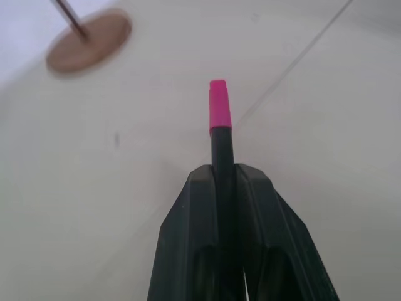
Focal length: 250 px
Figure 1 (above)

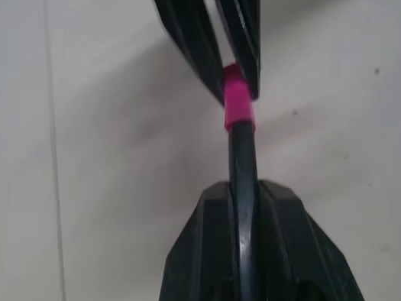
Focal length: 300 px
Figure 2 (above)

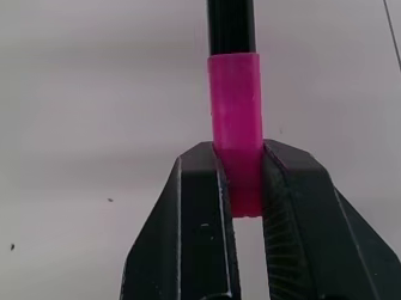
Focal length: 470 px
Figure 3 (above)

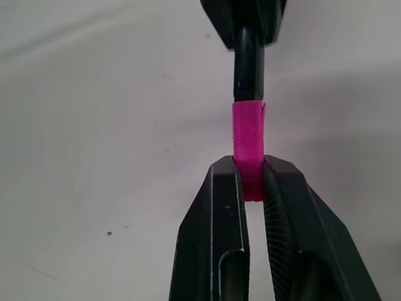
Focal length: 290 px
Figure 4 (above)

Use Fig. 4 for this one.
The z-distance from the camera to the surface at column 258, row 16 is 9.3 centimetres.
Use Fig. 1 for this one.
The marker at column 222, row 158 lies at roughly 9.0 centimetres from the camera.
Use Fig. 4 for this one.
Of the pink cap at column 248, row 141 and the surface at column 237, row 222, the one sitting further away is the pink cap at column 248, row 141.
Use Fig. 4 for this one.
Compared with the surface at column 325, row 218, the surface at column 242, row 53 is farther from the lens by 3.1 centimetres.
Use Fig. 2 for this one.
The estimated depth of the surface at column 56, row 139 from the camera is 28.9 centimetres.
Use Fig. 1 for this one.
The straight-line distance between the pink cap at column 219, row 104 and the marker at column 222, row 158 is 2.7 centimetres.
